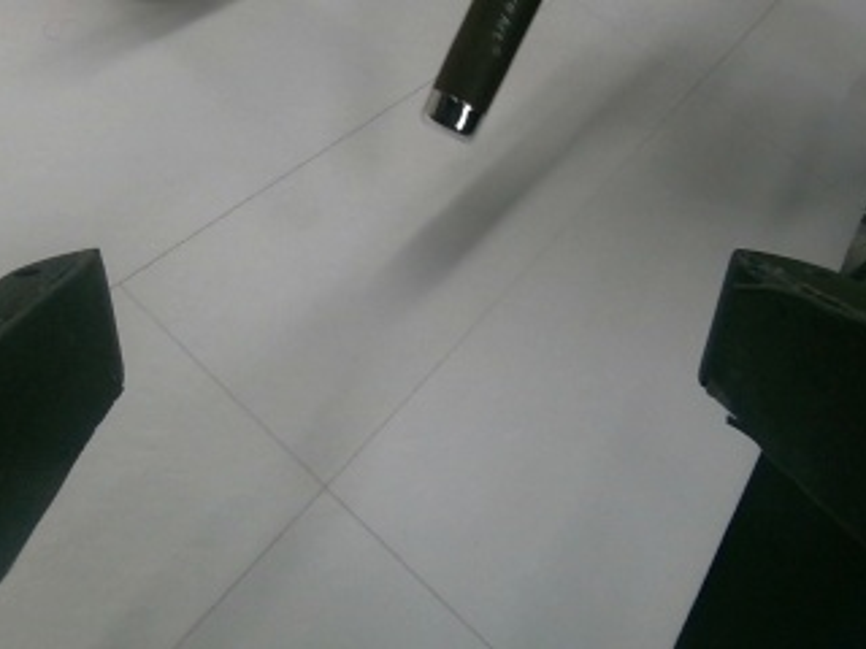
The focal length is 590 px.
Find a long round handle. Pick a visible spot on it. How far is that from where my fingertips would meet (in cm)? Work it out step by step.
Where the fingertips would meet: pixel (399, 299), depth ≈ 10.8 cm
Long round handle: pixel (483, 63), depth ≈ 14.2 cm
Ahead = object depth - fingertip depth = 14.2 - 10.8 = 3.4 cm
Right of the fingertips ≈ 2.2 cm
Down from the fingertips ≈ -5.9 cm
Total distance = √(ahead² + right² + down²) = √(3.4² + 2.2² + (-5.9)²) = 7.2 cm
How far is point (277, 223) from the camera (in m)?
0.21
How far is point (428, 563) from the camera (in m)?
0.17
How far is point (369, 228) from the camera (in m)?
0.22
